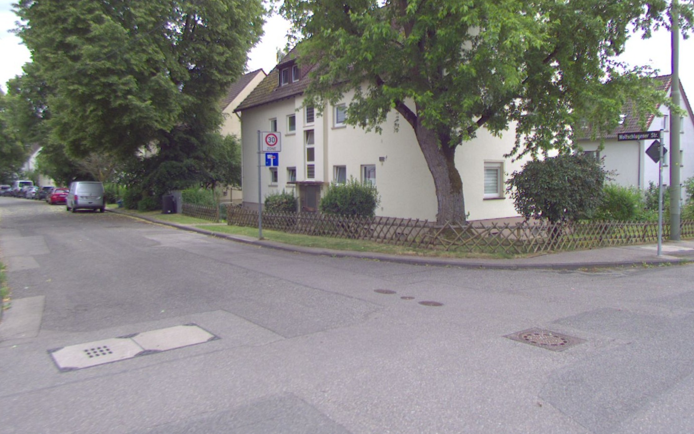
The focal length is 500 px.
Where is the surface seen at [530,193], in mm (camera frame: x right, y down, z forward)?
(4977, -617, 13477)

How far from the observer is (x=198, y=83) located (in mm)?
28125

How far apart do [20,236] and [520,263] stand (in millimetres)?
15610

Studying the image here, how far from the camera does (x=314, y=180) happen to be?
78.7 ft

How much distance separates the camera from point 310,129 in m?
25.7

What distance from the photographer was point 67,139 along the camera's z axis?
98.8 feet

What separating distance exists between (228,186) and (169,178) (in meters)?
11.9

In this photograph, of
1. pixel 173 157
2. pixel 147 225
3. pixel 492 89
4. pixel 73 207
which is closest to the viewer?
pixel 492 89

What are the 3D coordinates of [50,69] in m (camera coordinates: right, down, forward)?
(-13.35, -6.39, 22.40)

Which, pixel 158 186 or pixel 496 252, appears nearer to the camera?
pixel 496 252

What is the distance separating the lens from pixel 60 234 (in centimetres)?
1635

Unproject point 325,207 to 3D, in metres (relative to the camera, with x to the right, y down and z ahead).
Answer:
(-0.76, -0.33, 17.43)

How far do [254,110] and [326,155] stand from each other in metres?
8.83

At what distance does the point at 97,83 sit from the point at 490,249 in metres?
19.7

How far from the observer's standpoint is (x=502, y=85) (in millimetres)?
12114

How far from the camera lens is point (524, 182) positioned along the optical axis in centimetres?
1315

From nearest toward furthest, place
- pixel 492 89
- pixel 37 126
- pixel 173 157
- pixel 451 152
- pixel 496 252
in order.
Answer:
pixel 496 252 → pixel 492 89 → pixel 451 152 → pixel 173 157 → pixel 37 126

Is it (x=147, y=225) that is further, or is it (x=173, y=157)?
(x=173, y=157)

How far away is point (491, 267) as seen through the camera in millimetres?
10301

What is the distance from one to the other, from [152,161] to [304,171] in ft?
32.3

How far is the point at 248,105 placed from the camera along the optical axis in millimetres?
31598

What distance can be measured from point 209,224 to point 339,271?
11699 millimetres
